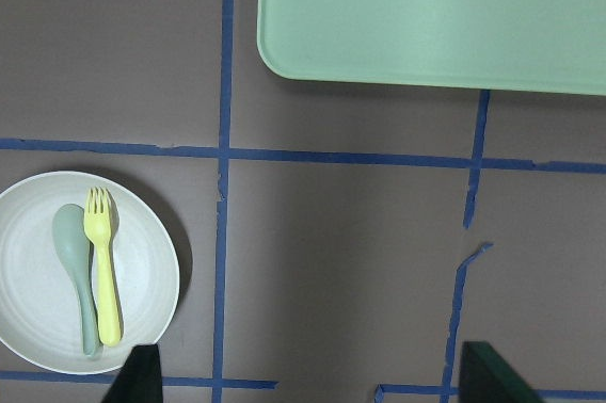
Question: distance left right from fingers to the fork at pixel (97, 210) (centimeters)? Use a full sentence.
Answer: Relative to the jaws, the side-to-side position of the fork is 17.8 cm to the left.

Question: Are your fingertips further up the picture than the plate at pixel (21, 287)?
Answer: No.

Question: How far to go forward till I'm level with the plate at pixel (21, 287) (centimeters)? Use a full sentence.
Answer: To be level with the plate at pixel (21, 287), the gripper must still advance 31.5 cm.

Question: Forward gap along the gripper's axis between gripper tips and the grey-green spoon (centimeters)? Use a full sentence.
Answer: In the pointing direction, the distance still to close between the jaws and the grey-green spoon is 29.9 cm.

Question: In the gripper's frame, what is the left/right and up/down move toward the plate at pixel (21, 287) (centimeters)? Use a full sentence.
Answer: To center the plate at pixel (21, 287) on the tool axis, the gripper moves 26.6 cm to the left and 8.0 cm down.

